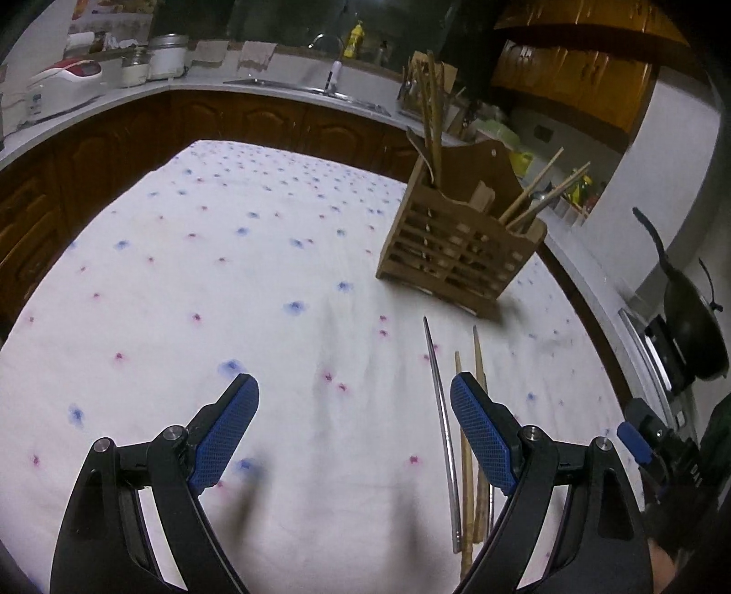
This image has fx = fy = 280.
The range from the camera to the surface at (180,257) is 23 centimeters.
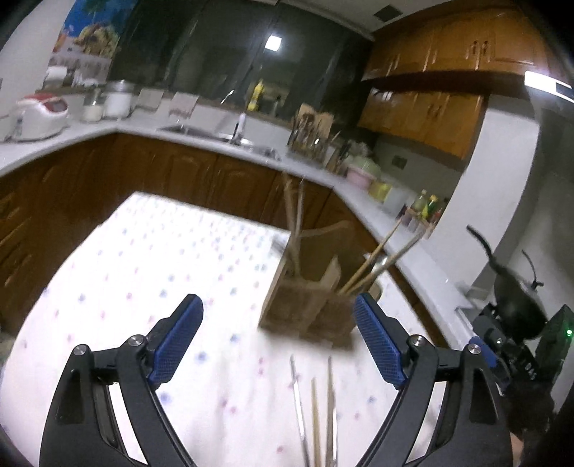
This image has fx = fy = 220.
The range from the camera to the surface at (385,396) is 26 centimeters.
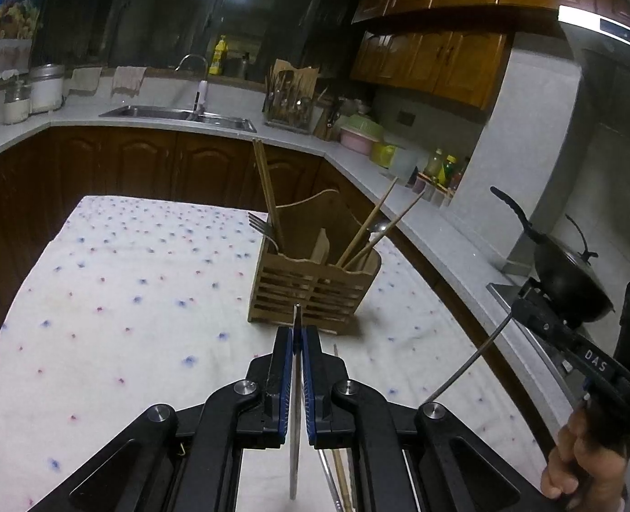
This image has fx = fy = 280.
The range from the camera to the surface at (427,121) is 141 centimeters.
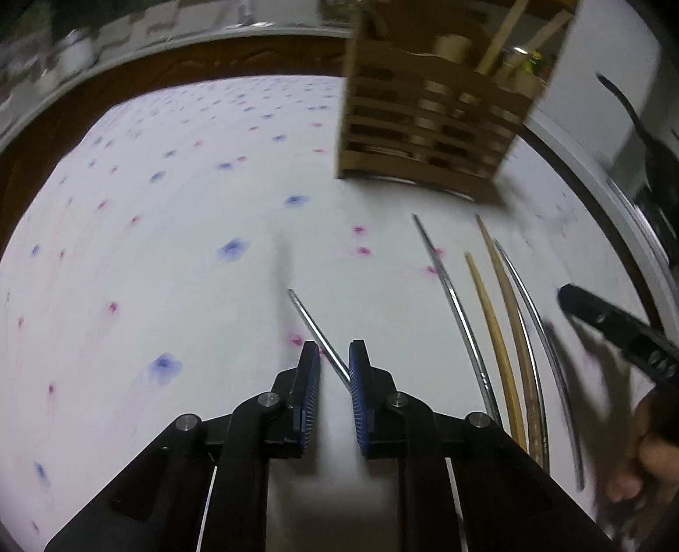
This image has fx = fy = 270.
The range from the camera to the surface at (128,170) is 18 centimeters.
